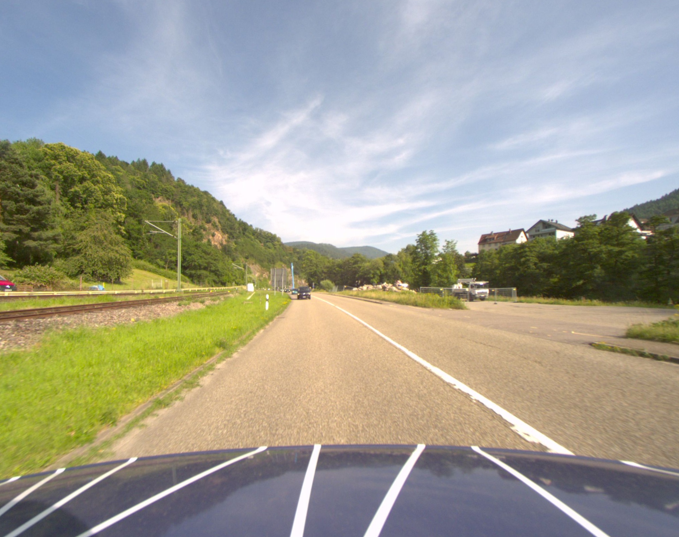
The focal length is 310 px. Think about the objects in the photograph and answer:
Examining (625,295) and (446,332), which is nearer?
(446,332)

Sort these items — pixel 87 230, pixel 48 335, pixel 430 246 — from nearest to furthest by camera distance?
pixel 48 335 < pixel 87 230 < pixel 430 246

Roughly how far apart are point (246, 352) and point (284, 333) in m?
3.33

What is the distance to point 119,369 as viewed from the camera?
17.6 feet

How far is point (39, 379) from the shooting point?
4.73 m

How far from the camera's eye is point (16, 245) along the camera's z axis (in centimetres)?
4372

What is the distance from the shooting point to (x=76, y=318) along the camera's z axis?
927 cm

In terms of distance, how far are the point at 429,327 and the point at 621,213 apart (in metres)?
87.7

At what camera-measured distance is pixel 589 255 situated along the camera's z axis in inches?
3182

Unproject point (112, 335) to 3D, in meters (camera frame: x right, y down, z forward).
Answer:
(-6.52, 1.92, 8.19)

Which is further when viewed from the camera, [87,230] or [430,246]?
[430,246]

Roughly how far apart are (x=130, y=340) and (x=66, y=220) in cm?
5898

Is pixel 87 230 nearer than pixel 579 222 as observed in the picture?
Yes

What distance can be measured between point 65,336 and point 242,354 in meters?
4.41

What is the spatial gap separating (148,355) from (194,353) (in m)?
0.98

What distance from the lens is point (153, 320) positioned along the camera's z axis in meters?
11.7

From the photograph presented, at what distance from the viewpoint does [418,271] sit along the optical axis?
70.7 meters

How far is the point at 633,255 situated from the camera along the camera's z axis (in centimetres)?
7765

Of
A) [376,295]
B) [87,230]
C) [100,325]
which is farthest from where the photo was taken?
[87,230]

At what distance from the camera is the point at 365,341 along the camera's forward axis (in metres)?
9.40

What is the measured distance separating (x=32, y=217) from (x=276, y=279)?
33.2 m

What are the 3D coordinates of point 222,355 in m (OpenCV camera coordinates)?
(-2.87, 2.13, 7.15)

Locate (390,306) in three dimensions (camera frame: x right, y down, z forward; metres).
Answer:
(4.14, 3.26, 25.85)
